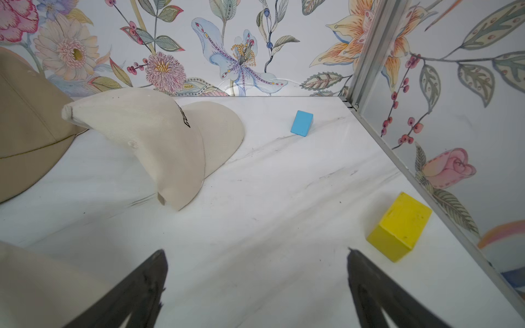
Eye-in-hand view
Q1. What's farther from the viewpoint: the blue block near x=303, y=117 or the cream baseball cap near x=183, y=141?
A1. blue block

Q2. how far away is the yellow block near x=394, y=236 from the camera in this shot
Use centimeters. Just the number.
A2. 16.8

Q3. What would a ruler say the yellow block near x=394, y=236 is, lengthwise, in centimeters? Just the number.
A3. 6.5

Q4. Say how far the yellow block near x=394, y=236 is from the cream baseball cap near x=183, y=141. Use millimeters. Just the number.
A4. 232

